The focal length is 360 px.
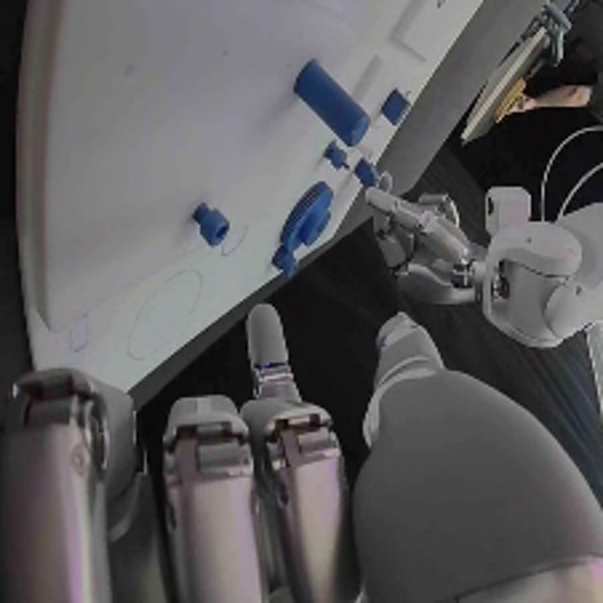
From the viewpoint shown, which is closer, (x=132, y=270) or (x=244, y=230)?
(x=132, y=270)

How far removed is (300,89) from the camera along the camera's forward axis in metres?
0.17

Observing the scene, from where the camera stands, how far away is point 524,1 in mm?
435

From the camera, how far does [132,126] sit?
107 millimetres

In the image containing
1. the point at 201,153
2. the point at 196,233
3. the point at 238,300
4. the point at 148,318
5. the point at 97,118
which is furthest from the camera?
the point at 238,300

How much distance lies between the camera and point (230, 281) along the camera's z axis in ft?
0.98

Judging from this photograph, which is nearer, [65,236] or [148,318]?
[65,236]

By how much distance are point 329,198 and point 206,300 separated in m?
0.14

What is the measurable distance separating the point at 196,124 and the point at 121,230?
1.67 inches

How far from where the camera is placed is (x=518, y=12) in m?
0.46

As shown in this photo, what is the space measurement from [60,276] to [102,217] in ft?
0.07

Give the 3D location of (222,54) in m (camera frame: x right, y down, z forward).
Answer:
(-0.030, -0.071, 0.120)

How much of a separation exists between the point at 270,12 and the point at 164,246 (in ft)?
0.30

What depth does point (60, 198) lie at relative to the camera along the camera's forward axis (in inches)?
3.84

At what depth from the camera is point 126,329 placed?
0.20 m

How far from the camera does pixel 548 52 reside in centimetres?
141.7

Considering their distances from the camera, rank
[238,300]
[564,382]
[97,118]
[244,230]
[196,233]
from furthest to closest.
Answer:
[564,382] → [238,300] → [244,230] → [196,233] → [97,118]

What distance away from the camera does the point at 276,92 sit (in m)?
0.16

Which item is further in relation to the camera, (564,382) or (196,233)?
(564,382)

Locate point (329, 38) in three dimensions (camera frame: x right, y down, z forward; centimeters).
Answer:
(1.0, -10.5, 16.4)

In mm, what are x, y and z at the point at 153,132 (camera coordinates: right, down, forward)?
(-51, -47, 116)

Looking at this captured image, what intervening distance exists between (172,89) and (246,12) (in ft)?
0.11
